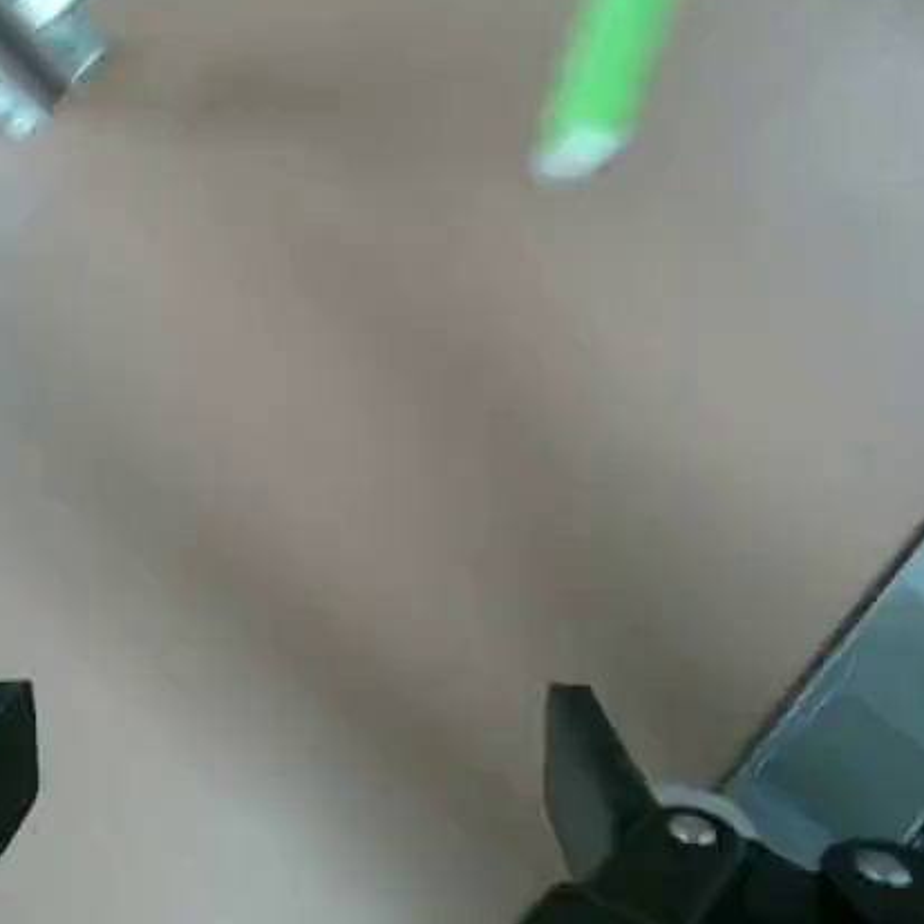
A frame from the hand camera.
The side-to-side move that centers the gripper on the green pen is 3.1 inches right.
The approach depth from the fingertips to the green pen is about 3.4 inches.
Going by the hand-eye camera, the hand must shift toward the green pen up.
